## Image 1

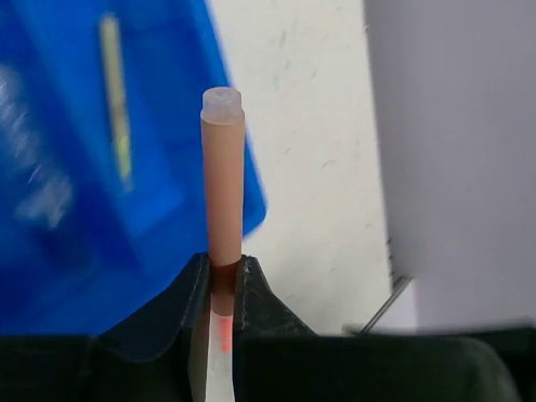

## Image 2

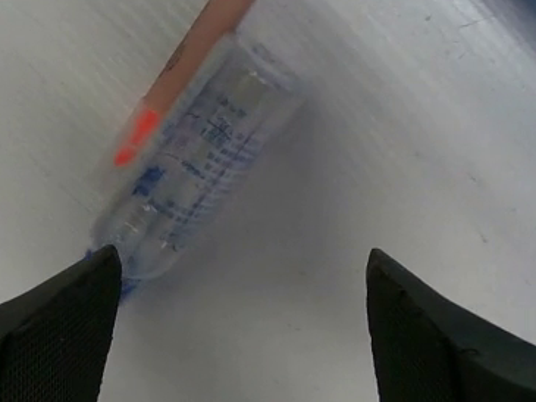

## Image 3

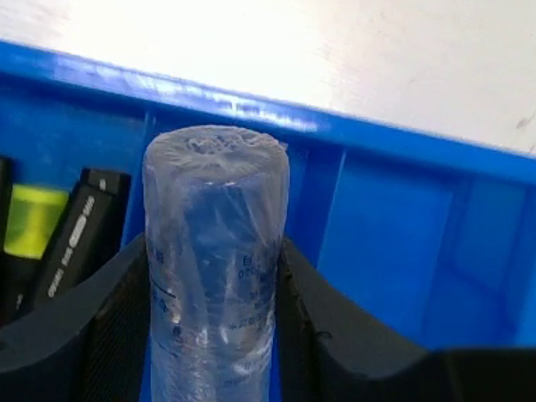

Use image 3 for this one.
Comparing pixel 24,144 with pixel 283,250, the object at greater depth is pixel 24,144.
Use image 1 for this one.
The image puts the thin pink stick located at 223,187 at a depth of 12 cm.
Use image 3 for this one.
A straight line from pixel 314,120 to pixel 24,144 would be 15 cm long.
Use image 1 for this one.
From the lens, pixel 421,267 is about 71 cm away.
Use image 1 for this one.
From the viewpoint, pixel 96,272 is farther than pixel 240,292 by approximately 18 cm.
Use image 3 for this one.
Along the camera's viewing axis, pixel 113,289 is 10 cm out.
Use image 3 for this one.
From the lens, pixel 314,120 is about 20 cm away.
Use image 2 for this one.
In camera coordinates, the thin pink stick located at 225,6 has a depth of 18 cm.
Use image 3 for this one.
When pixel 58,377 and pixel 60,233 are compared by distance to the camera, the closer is pixel 58,377.
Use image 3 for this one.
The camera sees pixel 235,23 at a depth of 27 cm.
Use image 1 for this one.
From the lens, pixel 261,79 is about 41 cm away.
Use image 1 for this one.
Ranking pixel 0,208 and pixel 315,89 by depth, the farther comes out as pixel 315,89.
